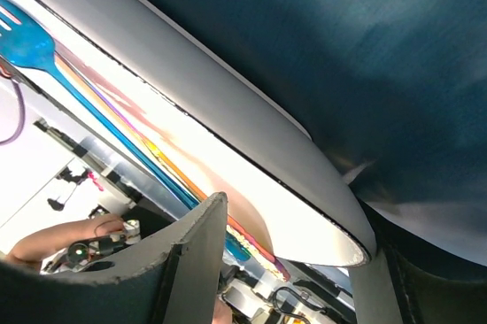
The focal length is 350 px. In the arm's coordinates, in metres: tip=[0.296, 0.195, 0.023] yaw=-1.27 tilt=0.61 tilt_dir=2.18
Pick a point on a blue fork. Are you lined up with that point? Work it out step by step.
Blue fork: at (27, 44)
Going straight down, the gripper lands at: (304, 169)
Gap right in the picture: about -0.156 m
Gap up in the picture: about 0.015 m
Picture right, in the arm's axes = (cos(yaw), sin(yaw)) = (cos(-1.27), sin(-1.27)) = (0.296, -0.955)
Picture up, in the arm's axes = (-sin(yaw), cos(yaw)) = (0.955, 0.296)
Move = gap right * picture right + gap up * picture up = -0.156 * (0.296, -0.955) + 0.015 * (0.955, 0.296) = (-0.032, 0.153) m
Goal = tip + move = (0.296, 0.195) + (-0.032, 0.153) = (0.264, 0.348) m
Distance to move = sqrt((-0.032)^2 + 0.153^2) = 0.156 m
Lined up (within 0.02 m)? 0.156 >= 0.02, so no
